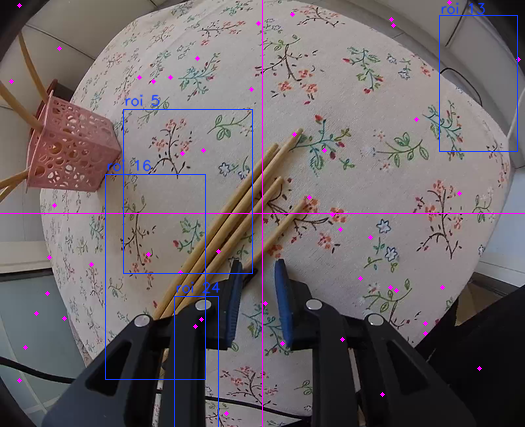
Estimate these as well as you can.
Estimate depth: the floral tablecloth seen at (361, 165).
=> 0.115 metres
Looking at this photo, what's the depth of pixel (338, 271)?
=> 0.117 metres
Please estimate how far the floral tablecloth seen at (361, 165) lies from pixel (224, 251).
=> 0.108 metres
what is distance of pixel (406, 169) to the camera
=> 0.106 metres
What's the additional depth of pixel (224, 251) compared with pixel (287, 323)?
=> 0.065 metres
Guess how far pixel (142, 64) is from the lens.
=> 0.175 metres
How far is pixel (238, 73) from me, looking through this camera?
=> 0.138 metres
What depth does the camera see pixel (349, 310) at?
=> 0.114 metres
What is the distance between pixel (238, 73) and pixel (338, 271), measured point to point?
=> 0.170 metres
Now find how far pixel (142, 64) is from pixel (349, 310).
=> 0.342 metres
